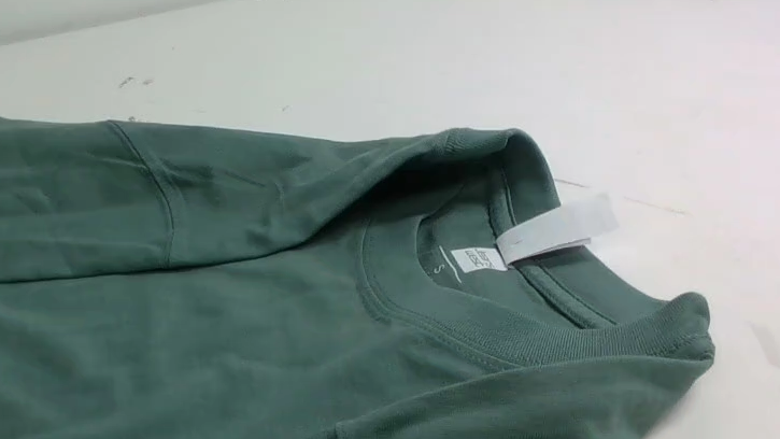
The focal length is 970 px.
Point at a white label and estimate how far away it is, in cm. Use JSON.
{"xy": [579, 221], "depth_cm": 40.7}
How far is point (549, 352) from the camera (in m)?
0.347
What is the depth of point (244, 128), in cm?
55.0
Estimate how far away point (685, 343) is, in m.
0.327
